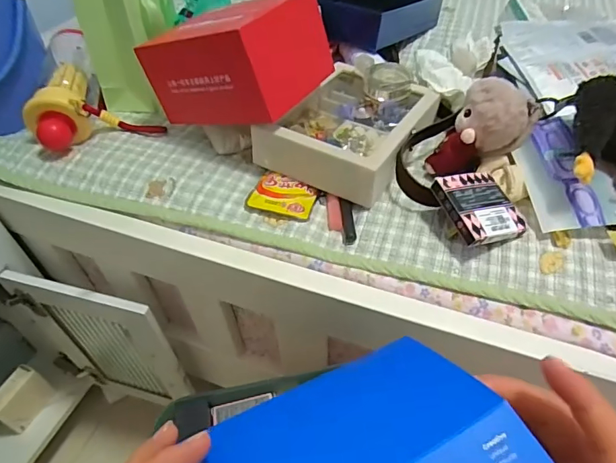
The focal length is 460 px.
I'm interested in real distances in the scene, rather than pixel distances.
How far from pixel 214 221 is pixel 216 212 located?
1.2cm

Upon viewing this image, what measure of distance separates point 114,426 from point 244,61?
75.9 cm

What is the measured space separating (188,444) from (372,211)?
30.9 cm

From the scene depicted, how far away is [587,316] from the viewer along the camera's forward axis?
38.6 cm

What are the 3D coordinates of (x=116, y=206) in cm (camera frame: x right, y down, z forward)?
(-21.4, -2.8, 50.9)

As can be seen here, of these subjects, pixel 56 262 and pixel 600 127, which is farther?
pixel 56 262

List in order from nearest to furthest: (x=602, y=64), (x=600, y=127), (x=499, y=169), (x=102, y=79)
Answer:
(x=600, y=127) → (x=499, y=169) → (x=602, y=64) → (x=102, y=79)

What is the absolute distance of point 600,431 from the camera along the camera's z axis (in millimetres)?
200

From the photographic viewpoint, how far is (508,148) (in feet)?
1.616

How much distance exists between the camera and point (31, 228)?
593 millimetres

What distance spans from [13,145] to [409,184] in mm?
496

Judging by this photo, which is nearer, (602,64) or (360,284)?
(360,284)

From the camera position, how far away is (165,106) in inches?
21.90

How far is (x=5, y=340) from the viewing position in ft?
2.566

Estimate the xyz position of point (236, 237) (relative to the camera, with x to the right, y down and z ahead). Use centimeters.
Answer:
(-7.4, 0.6, 47.0)

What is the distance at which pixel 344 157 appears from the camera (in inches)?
17.98

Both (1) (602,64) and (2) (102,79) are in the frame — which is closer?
(1) (602,64)

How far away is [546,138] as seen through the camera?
48.7 cm

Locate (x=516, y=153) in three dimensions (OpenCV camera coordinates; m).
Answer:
(0.222, -0.083, 0.486)

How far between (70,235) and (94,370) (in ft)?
1.044

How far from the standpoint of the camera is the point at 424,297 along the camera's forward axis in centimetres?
42.0

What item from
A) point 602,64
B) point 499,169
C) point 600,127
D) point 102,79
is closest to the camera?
point 600,127

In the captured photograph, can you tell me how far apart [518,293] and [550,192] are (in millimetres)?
115
